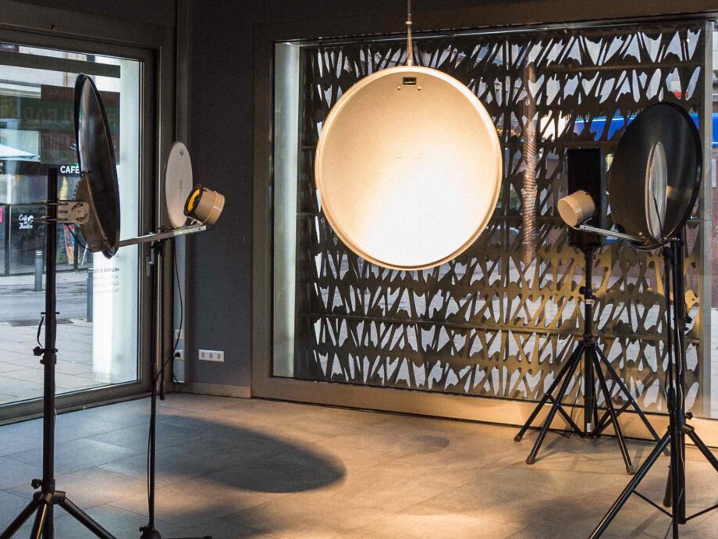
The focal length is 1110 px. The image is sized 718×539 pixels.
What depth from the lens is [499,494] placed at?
525cm

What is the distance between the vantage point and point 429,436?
6.49 meters

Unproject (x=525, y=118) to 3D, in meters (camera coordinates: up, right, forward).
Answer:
(0.93, 1.01, 6.71)

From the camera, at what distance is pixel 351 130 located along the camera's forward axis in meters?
3.05

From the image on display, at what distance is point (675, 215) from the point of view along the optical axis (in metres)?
3.90

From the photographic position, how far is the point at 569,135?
6.60 metres

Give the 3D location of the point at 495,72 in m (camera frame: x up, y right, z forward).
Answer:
(1.22, 0.84, 6.79)

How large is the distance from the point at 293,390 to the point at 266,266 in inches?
33.3

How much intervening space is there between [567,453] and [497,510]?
3.91 feet

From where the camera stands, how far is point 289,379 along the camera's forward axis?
7.49m

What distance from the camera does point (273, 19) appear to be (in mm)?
7312

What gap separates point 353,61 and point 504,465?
2844mm

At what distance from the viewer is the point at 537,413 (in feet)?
21.0

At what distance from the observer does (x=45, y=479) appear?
3.49m

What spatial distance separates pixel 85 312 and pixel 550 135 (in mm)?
3235

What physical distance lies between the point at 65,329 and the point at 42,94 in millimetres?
1547

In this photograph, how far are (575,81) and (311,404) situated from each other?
8.81 feet

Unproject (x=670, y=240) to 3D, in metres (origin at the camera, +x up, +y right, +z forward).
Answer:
(0.11, 1.08, 3.88)
